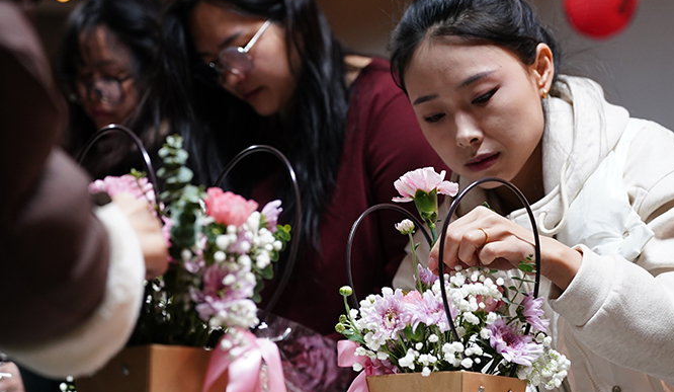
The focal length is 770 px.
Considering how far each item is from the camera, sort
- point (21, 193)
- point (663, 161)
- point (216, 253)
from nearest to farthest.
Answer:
point (21, 193)
point (216, 253)
point (663, 161)

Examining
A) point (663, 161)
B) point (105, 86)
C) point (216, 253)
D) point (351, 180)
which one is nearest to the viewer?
point (216, 253)

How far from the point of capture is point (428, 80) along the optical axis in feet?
4.32

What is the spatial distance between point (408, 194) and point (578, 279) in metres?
0.26

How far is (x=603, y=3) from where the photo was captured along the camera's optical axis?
138cm

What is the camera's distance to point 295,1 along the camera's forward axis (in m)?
1.83

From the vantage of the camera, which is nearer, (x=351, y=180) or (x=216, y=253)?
(x=216, y=253)

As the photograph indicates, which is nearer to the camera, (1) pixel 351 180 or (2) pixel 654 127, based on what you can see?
(2) pixel 654 127

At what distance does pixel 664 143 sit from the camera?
4.44 feet

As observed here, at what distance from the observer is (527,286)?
1239 mm

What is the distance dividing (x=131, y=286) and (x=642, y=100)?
1.80 m

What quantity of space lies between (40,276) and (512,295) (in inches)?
33.7

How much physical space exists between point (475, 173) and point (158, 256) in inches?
27.6

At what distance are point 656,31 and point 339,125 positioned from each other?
0.95 m

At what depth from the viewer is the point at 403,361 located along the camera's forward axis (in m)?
0.95

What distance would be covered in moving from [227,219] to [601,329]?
22.1 inches

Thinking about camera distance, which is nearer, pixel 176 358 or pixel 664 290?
pixel 176 358

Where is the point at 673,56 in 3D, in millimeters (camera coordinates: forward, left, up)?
(2054, -894, 371)

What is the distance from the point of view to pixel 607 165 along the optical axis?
1.33m

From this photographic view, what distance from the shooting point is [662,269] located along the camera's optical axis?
1.22m

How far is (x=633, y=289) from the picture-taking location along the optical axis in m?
1.07

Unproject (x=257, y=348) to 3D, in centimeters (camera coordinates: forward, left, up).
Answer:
(88, 9, -18)

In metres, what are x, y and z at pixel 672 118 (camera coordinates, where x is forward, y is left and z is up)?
(2.05, -0.89, 0.21)
